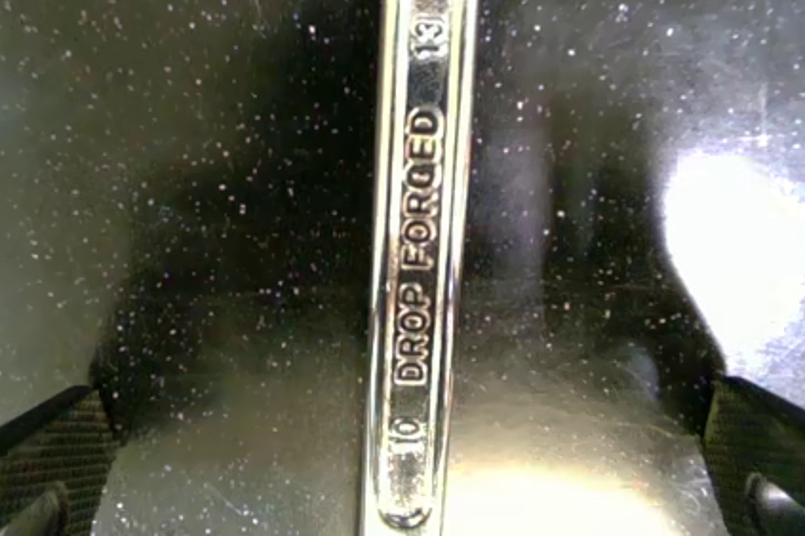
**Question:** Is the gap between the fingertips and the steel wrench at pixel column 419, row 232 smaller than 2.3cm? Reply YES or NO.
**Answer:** NO

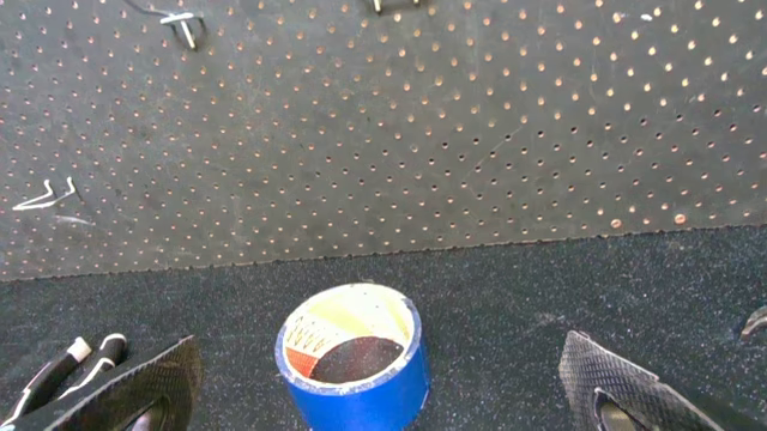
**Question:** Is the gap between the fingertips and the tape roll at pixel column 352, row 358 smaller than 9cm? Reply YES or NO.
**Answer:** NO

